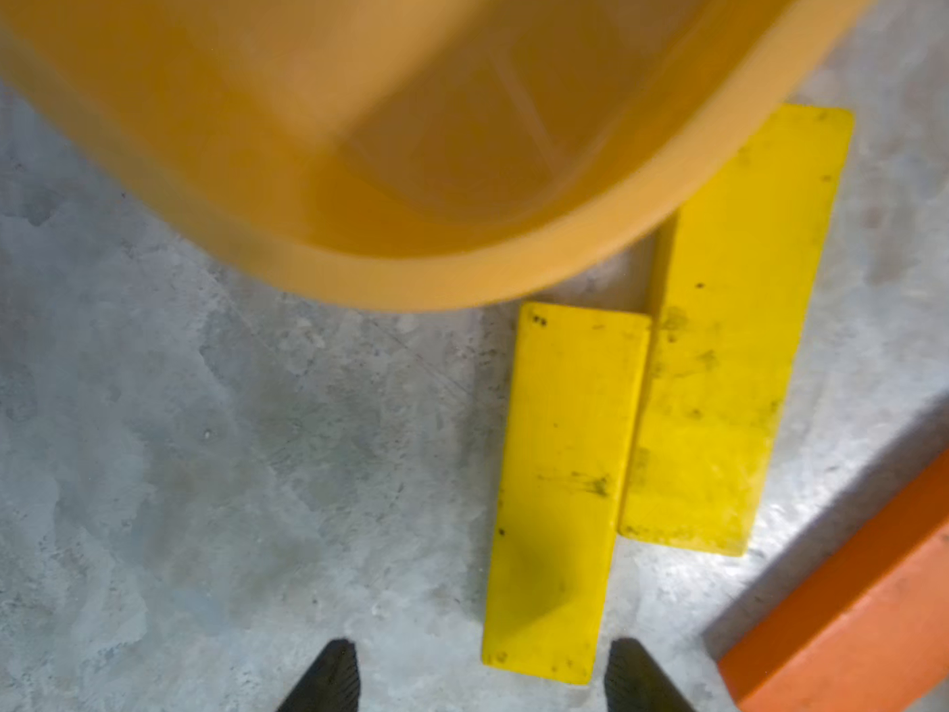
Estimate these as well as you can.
The orange block is positioned to the gripper's right.
